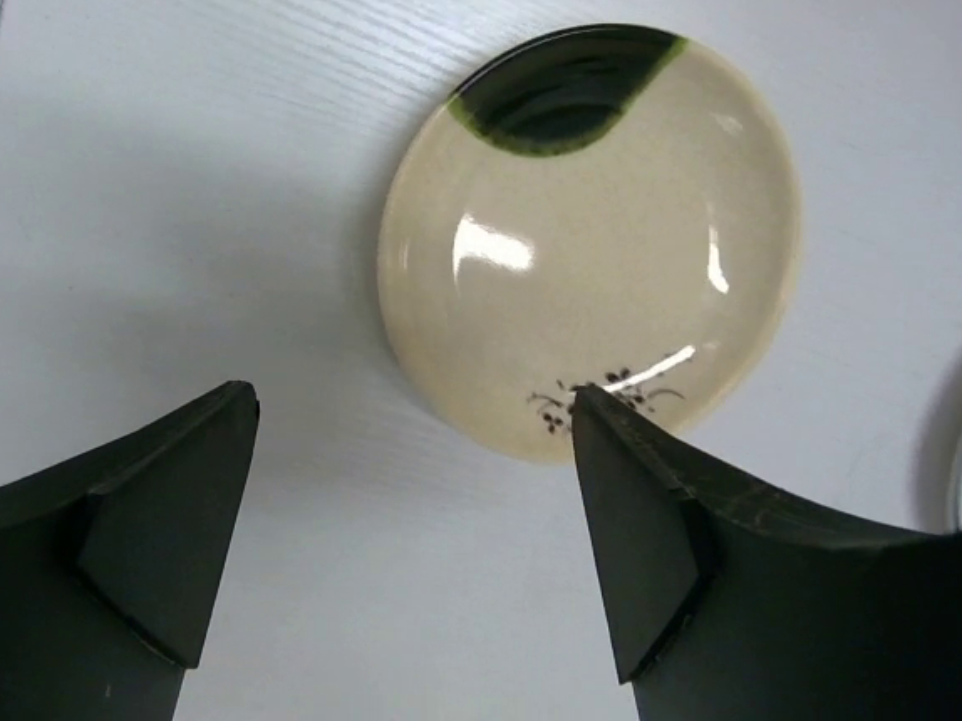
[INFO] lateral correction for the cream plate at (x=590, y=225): Right.
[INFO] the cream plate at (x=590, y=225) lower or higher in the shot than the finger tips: Higher.
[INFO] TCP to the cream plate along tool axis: 9.6 cm.
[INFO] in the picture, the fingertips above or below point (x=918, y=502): Above.
